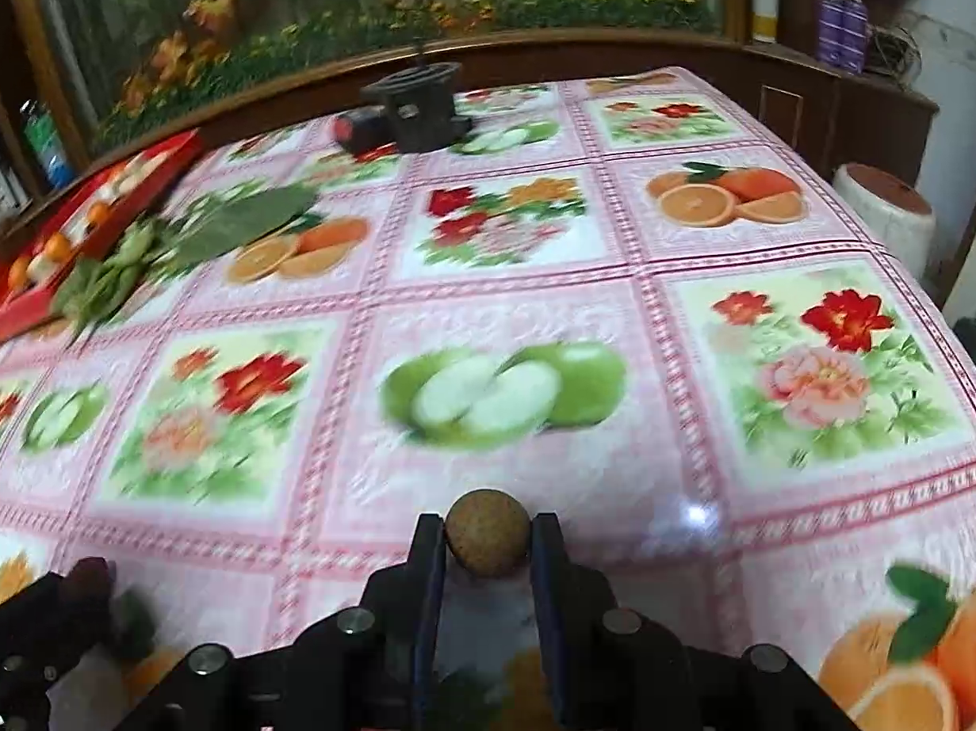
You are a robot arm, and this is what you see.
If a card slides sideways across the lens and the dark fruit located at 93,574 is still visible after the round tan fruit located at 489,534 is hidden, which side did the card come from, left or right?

right

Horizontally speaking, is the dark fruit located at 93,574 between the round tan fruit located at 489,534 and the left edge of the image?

yes

